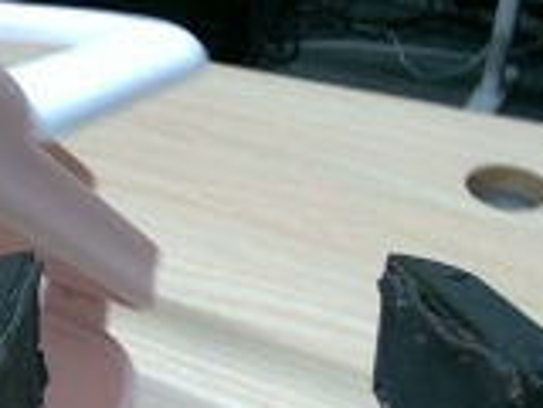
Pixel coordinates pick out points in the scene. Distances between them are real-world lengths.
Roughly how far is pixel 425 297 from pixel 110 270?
95 mm

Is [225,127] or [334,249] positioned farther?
[225,127]

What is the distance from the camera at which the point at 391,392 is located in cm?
10.0

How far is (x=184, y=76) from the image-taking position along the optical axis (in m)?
0.172

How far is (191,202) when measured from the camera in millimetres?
469

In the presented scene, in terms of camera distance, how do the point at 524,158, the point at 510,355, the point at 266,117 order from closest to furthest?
the point at 510,355
the point at 524,158
the point at 266,117

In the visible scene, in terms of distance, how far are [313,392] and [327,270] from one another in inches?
3.50

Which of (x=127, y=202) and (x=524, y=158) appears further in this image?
(x=524, y=158)

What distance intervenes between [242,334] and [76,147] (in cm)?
21.8

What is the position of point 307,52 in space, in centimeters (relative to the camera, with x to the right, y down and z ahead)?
(8.7, -40.9, 209.5)

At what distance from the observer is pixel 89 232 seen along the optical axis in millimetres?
159

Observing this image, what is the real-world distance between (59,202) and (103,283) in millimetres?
32

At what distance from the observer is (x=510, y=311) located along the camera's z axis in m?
0.088

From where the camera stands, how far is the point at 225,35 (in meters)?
1.984

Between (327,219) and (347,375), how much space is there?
0.402 ft

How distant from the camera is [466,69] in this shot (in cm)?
200.1

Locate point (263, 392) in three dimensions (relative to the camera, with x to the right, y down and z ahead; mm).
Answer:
(-5, 89, 347)

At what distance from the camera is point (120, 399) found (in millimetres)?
185

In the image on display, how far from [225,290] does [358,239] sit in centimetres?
8.8

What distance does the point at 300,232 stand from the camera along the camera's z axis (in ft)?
1.463

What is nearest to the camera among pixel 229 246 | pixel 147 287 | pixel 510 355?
pixel 510 355

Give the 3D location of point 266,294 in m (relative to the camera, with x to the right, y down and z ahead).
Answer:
(-0.004, 0.049, 0.403)

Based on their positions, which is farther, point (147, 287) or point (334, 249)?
point (334, 249)
